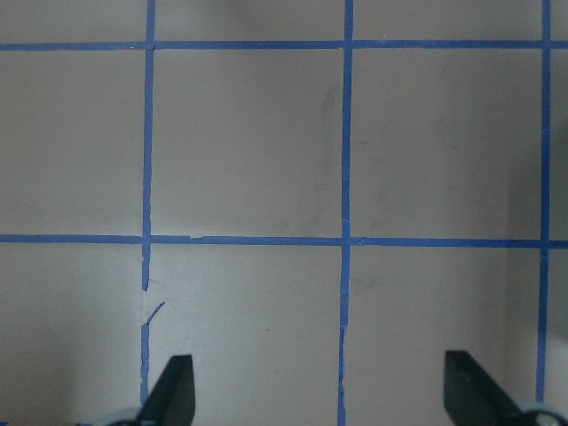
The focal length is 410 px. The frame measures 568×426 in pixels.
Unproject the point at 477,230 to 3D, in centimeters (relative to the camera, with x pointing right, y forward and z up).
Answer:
(22.8, 49.7, -2.4)

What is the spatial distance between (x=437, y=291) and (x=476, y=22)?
329mm

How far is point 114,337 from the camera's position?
0.514 metres

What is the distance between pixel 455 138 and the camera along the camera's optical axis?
0.497 meters

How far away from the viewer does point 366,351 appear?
0.503m

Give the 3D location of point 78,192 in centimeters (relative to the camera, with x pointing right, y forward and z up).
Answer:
(-26.4, 51.4, 2.3)

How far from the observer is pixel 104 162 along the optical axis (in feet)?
1.681

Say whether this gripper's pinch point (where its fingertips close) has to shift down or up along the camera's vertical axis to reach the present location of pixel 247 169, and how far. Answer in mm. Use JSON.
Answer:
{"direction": "up", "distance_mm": 111}

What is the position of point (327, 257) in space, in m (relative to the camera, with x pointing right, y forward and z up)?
(0.046, 0.504, -0.058)

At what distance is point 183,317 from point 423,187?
0.337m

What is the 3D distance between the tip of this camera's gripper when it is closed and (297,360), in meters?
0.369

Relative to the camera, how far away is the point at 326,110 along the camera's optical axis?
1.646 feet

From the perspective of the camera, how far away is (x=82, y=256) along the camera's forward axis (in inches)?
20.26

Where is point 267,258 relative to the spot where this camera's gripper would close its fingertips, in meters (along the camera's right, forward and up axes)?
(-0.038, 0.347, 0.000)

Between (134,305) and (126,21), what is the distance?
35.4 centimetres

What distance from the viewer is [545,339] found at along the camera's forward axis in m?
0.495

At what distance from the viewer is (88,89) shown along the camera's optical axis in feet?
1.679

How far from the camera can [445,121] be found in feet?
1.630

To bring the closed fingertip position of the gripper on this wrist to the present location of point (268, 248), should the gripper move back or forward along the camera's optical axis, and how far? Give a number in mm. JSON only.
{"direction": "forward", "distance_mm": 347}

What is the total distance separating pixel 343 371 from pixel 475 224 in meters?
0.240

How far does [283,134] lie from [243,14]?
15.5 centimetres

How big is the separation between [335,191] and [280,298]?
0.149 meters
